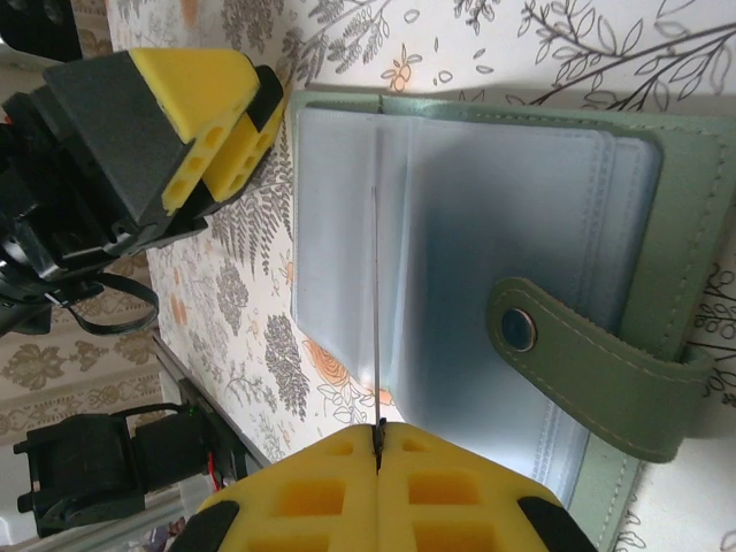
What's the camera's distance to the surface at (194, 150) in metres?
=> 0.161 m
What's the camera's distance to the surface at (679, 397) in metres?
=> 0.078 m
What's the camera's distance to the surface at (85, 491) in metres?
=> 0.350 m
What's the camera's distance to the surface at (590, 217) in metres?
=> 0.090 m
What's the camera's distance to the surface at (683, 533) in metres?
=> 0.093 m
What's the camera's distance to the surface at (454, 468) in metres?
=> 0.071 m
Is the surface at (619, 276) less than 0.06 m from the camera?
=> no
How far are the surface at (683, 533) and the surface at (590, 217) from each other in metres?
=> 0.069 m
